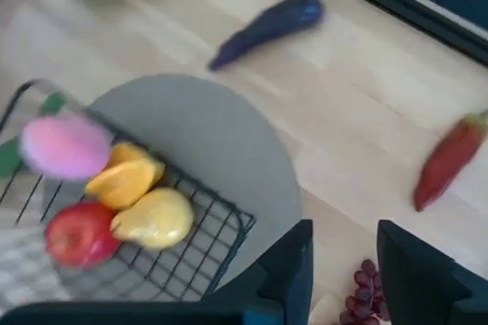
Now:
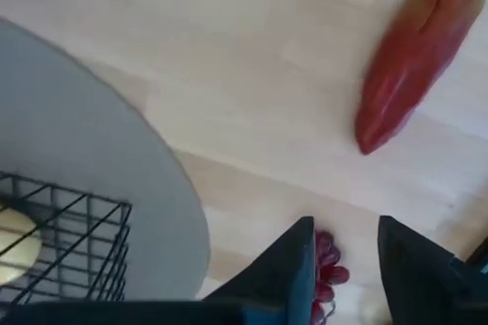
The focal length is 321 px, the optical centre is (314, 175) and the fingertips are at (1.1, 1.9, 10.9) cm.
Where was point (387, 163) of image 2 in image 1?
[433, 222]
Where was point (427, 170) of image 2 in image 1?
[459, 233]
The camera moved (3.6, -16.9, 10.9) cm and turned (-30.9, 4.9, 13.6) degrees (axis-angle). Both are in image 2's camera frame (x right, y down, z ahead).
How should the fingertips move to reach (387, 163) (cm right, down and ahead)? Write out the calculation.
In image 1: (433, 222)
Lens distortion: small
With the camera's turn undone = (433, 222) rotated by (30.9, -4.9, -13.6) degrees = (398, 15)
Shift in y = 15 − 163 = -148 px
Pixels from centre = 15 − 175 = -160 px
Depth = (focal length × move down − pixels from centre × move ahead) / shift = (321 × (-16.9) − (-160) × 10.9) / (-148) = (-5424.9 − (-1744)) / (-148) = -3680.9 / (-148) = 24.9 cm
Right of the camera = (x − centre x) × depth / focal length = (387 − 314) × 24.9 / 321 = 5.7 cm
Down from the camera = (y − centre y) × depth / focal length = (163 − 175) × 24.9 / 321 = -0.9 cm
From the fingertips = (right, down, depth) − fingertips = (5.7, -0.9, 24.9) − (1.1, 1.9, 10.9) = (4.6, -2.8, 14.0) cm
If I closed now, would that point be between the fingertips? no
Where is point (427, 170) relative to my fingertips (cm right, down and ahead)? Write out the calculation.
In image 1: (459, 233)
Lens distortion: small
With the camera's turn undone = (459, 233) rotated by (30.9, -4.9, -13.6) degrees = (425, 21)
Shift in y = 21 − 170 = -149 px
Pixels from centre = 21 − 175 = -154 px
Depth = (focal length × move down − pixels from centre × move ahead) / shift = (321 × (-16.9) − (-154) × 10.9) / (-149) = (-5424.9 − (-1678.6)) / (-149) = -3746.3 / (-149) = 25.1 cm
Right of the camera = (x − centre x) × depth / focal length = (427 − 314) × 25.1 / 321 = 8.8 cm
Down from the camera = (y − centre y) × depth / focal length = (170 − 175) × 25.1 / 321 = -0.4 cm
From the fingertips = (right, down, depth) − fingertips = (8.8, -0.4, 25.1) − (1.1, 1.9, 10.9) = (7.7, -2.3, 14.2) cm
If I closed now, would that point be between the fingertips? no
